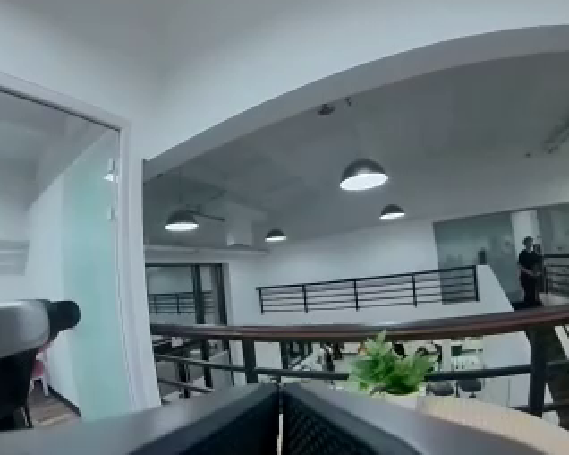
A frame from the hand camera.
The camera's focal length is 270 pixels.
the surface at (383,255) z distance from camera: 624.0 cm
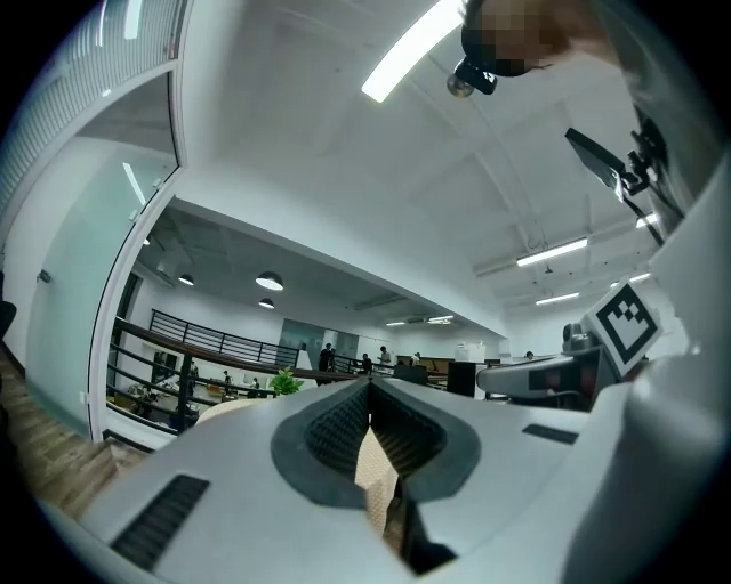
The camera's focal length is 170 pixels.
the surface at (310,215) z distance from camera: 176.1 cm
